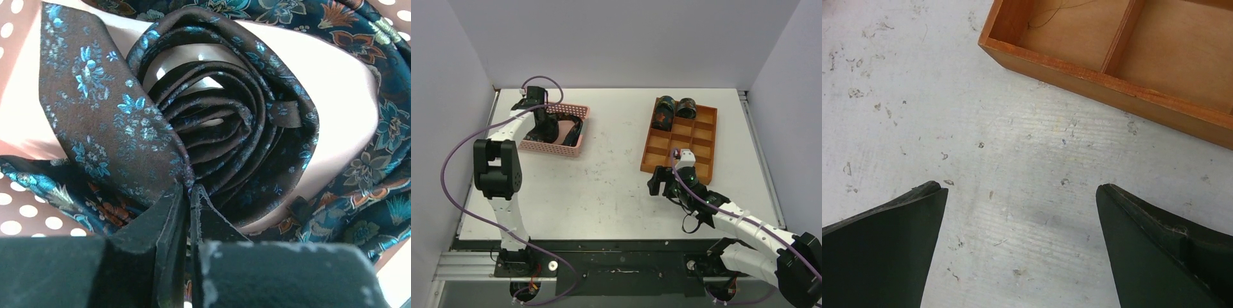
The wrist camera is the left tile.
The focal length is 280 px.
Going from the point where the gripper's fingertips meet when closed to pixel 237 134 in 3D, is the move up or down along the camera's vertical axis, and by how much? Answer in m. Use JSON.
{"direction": "up", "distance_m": 0.030}

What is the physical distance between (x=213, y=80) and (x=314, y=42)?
2.99 inches

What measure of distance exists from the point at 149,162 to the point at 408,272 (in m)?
0.165

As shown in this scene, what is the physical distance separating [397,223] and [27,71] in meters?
0.252

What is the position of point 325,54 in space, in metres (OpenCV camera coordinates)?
(0.078, -0.065, 0.183)

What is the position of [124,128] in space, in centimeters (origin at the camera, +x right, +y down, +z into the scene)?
(-4.2, -1.3, 14.3)

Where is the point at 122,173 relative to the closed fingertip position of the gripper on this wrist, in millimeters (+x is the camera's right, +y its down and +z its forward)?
(-36, -8, 3)

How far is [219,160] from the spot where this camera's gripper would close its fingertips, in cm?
2.7

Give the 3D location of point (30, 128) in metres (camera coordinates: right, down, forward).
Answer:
(-0.118, -0.018, 0.184)

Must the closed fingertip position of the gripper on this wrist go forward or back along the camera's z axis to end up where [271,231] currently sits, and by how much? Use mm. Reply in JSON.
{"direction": "forward", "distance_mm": 54}

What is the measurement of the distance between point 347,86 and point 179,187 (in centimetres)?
13.6

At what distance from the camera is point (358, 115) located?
196 mm

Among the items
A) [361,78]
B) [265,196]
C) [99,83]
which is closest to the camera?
[99,83]

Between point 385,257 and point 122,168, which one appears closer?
point 122,168

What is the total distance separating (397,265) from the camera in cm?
17.0

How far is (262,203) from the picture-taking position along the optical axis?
168 millimetres

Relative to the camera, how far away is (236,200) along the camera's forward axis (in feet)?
0.576

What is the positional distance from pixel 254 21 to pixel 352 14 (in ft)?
0.174

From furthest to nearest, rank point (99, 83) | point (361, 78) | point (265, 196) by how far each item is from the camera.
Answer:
point (361, 78), point (265, 196), point (99, 83)

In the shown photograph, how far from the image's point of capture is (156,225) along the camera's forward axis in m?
0.087

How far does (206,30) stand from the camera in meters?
0.150

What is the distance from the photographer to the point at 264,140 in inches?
6.55

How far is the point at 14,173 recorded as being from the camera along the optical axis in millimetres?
145

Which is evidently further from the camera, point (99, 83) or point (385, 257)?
point (385, 257)

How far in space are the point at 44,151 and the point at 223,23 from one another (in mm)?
145

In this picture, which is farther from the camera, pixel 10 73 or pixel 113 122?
pixel 10 73

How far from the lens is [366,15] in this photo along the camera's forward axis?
152 millimetres
